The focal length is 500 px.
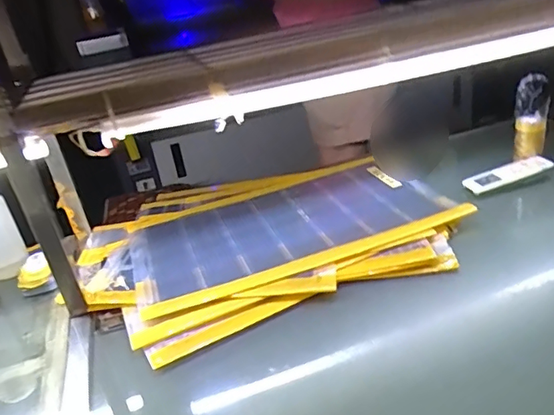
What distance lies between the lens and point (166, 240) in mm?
906

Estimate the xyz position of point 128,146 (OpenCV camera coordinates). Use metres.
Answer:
(-0.497, -0.205, 1.674)

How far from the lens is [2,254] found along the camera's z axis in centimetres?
88.6

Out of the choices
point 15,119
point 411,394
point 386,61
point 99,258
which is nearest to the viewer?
point 15,119

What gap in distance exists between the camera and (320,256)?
77.2cm

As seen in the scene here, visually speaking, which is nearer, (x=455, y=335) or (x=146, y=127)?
(x=146, y=127)

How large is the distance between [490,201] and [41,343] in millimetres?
862

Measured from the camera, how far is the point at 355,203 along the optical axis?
0.934 m

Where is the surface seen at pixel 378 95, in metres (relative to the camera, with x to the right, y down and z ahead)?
(0.266, -0.294, 1.315)

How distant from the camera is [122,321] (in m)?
0.722

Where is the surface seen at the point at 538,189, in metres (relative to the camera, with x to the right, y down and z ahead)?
(0.526, -0.037, 1.008)

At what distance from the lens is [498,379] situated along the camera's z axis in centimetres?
93.2

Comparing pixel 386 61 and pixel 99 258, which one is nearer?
pixel 386 61

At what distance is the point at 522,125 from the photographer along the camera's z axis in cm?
94.8

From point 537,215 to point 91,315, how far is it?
2.781 feet

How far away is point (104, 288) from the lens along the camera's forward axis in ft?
2.542

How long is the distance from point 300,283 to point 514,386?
49.2cm

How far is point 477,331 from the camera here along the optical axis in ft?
3.231

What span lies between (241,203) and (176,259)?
22.3cm

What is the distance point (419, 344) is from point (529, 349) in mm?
198

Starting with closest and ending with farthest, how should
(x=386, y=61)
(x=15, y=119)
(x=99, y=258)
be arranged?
(x=15, y=119) → (x=386, y=61) → (x=99, y=258)

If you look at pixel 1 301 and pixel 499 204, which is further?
pixel 499 204

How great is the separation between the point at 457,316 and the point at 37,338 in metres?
0.765
